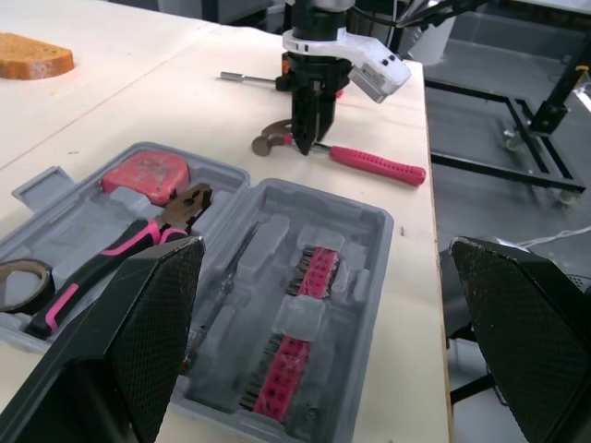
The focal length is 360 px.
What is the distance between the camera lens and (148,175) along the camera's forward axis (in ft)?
1.007

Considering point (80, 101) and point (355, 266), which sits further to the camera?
point (80, 101)

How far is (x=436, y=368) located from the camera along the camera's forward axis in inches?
9.13

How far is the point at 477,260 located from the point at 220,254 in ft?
0.633

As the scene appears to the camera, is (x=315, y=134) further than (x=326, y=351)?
Yes

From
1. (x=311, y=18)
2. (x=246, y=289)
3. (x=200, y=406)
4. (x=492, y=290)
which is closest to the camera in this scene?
(x=492, y=290)

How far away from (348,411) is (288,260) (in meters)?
0.111

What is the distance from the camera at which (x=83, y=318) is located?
60 mm

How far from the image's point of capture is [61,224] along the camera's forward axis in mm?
271

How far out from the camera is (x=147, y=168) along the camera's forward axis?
31.3 centimetres

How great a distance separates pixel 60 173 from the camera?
282 mm

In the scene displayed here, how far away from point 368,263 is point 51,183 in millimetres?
247

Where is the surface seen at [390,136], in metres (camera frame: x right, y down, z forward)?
(0.118, -0.103, 0.458)

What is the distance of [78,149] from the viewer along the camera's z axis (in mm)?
358

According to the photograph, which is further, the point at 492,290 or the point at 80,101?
the point at 80,101

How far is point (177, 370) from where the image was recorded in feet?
0.266

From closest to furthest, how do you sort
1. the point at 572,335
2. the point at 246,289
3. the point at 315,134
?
1. the point at 572,335
2. the point at 246,289
3. the point at 315,134

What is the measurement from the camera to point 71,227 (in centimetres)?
27.0

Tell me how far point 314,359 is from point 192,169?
0.200 meters

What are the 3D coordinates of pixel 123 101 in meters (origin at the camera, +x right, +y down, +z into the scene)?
(-0.209, -0.143, 0.444)

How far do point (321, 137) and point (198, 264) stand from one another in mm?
312

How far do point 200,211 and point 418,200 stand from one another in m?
0.212

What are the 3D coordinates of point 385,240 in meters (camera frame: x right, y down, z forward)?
(0.071, 0.017, 0.287)
